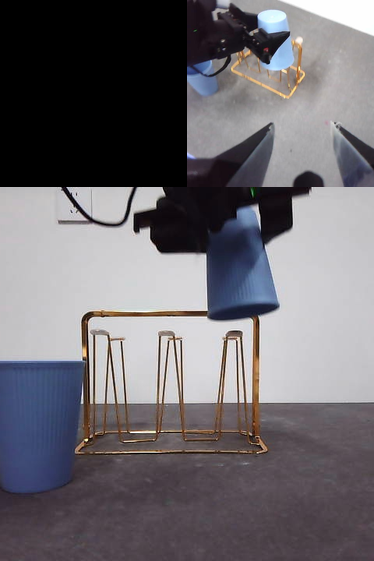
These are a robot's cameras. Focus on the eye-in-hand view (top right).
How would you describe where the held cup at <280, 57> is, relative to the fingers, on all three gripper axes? Left: 6 centimetres; up: 0 centimetres; forward: 29 centimetres.
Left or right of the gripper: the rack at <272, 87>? Left.
